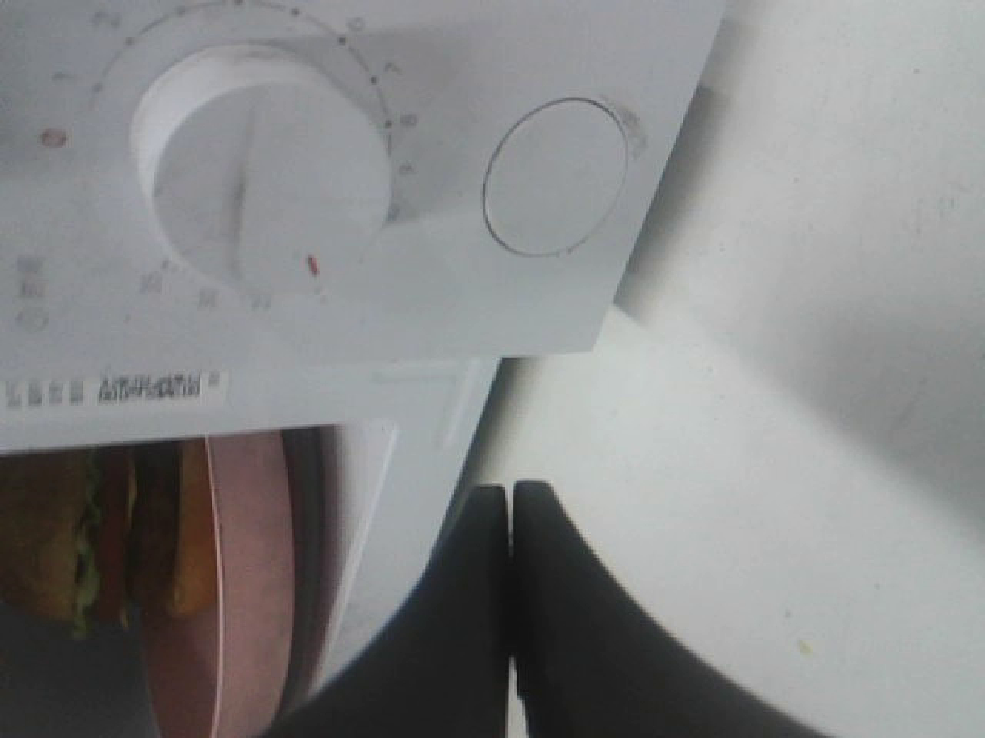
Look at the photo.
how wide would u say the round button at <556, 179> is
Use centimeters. About 3 cm.
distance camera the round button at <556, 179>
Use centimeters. 16 cm.
